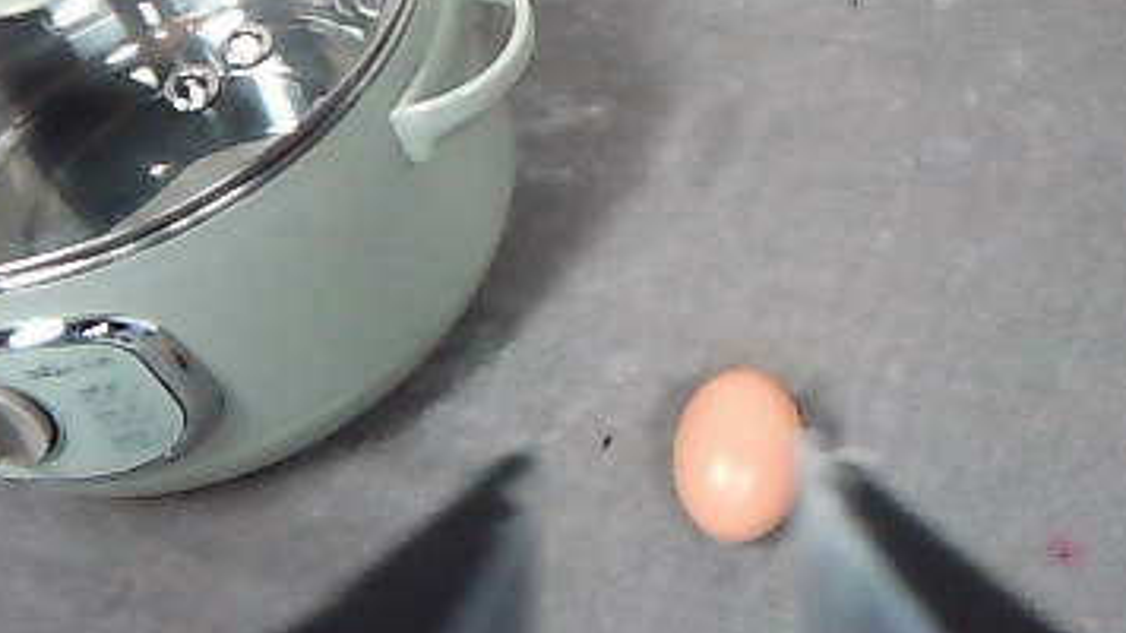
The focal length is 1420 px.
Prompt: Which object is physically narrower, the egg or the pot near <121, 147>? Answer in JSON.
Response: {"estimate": "egg"}

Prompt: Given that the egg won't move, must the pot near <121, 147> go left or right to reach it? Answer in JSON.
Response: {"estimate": "right"}

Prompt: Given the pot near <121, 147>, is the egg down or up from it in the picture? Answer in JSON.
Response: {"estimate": "down"}

